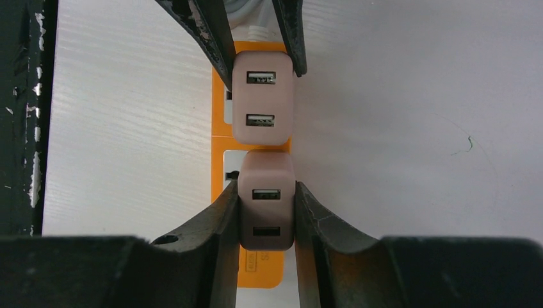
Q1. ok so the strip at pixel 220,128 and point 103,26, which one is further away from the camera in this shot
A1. point 103,26

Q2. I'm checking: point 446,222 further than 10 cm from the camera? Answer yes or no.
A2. yes

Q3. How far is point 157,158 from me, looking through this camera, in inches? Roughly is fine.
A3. 8 in

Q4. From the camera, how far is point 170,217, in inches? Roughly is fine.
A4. 9 in

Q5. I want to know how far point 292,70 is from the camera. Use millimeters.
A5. 116 mm

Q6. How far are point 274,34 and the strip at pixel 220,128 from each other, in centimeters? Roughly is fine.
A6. 8 cm

